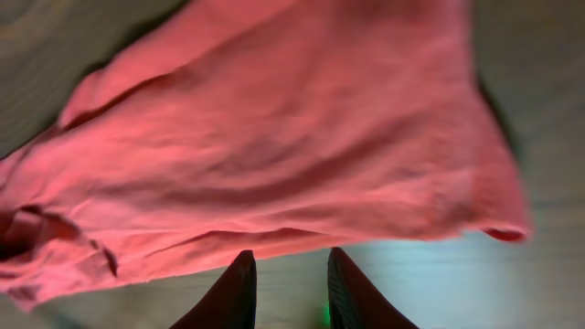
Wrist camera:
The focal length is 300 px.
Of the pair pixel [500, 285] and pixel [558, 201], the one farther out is pixel [500, 285].
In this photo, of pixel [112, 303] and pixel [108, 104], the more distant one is pixel [112, 303].
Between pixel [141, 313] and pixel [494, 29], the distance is 51 cm.
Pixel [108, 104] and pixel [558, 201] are 29 cm apart.
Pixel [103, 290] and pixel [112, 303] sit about 4 cm from each other.
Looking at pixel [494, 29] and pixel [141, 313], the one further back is pixel [141, 313].
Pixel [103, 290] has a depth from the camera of 41 cm.
